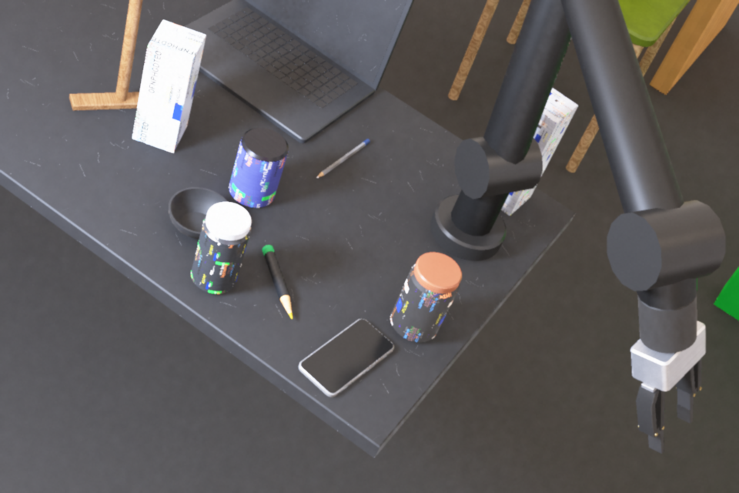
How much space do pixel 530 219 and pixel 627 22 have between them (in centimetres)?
104.1

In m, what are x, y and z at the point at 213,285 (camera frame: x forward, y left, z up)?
(1.680, 0.224, -0.056)

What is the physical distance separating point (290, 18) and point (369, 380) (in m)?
0.781

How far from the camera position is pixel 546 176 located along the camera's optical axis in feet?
10.171

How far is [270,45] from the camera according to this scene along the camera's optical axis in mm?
2108

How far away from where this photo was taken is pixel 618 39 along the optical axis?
58.26 inches

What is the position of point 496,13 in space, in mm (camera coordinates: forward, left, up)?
(3563, -386, 710)

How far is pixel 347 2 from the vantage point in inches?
80.99

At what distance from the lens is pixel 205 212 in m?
1.797

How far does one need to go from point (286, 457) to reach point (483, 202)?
0.754m

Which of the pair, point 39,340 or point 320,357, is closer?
point 320,357

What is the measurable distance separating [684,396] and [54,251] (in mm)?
1443

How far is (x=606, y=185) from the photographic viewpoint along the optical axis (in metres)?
3.144

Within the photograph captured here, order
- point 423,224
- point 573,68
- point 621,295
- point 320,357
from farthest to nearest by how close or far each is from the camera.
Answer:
point 573,68
point 621,295
point 423,224
point 320,357

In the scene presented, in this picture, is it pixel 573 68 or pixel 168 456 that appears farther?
pixel 573 68

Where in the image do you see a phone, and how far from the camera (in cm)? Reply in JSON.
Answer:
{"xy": [346, 357], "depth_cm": 167.7}

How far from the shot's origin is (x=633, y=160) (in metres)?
1.405

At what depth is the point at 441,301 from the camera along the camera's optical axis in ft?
5.481

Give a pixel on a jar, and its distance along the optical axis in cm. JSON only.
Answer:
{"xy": [426, 296], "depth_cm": 166.5}
